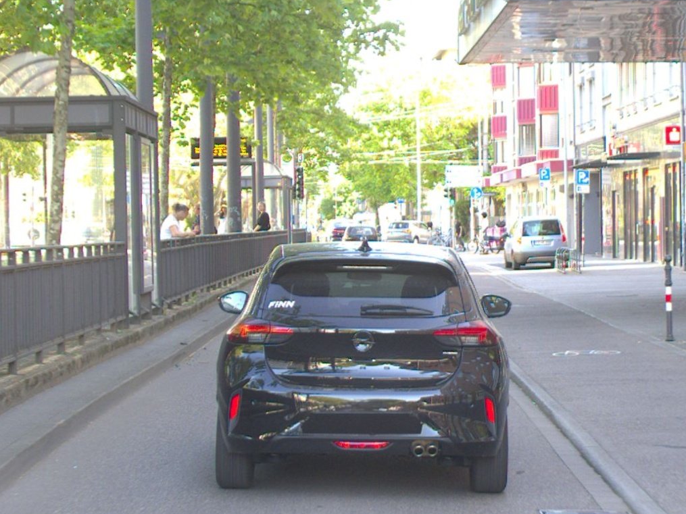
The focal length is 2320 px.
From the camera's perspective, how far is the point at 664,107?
72476 mm

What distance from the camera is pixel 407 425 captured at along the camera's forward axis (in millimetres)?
12414

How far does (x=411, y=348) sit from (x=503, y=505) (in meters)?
1.11

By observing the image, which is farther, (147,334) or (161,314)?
(161,314)

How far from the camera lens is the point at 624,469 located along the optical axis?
48.0ft

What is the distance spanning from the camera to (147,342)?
24.3 metres

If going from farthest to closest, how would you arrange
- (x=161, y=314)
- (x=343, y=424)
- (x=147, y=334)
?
(x=161, y=314) → (x=147, y=334) → (x=343, y=424)

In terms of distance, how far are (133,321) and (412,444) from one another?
12.8m

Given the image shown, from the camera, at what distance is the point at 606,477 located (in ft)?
47.9

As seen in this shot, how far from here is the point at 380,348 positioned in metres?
12.3

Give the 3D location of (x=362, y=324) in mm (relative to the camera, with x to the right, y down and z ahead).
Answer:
(106, 362, 12490)

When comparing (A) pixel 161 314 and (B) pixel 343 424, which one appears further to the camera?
(A) pixel 161 314

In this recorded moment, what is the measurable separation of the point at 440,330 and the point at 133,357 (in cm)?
1077

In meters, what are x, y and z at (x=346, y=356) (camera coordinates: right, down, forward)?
(0.02, 0.54, 12.49)

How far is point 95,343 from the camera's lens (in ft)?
73.7

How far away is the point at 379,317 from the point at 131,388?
710 cm

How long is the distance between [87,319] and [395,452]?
8980 millimetres

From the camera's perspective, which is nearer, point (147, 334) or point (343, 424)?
point (343, 424)

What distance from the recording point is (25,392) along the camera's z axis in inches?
644

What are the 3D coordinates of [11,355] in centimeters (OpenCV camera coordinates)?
(-241, 71, 1683)

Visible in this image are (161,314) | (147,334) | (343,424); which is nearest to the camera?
(343,424)

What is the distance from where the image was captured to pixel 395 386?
1232 cm

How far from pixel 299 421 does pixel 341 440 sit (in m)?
0.26
